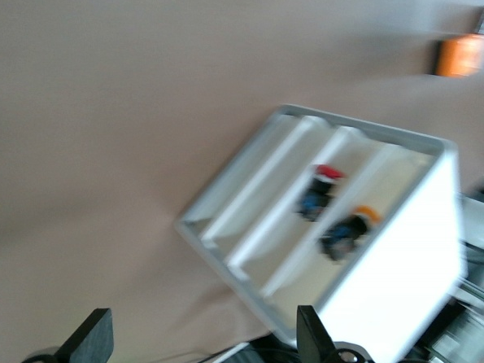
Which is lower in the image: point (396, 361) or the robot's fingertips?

point (396, 361)

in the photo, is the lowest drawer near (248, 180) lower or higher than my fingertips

higher

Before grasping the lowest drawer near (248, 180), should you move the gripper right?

yes

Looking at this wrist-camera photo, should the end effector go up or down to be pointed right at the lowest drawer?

up

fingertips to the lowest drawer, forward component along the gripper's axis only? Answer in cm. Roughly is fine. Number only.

31

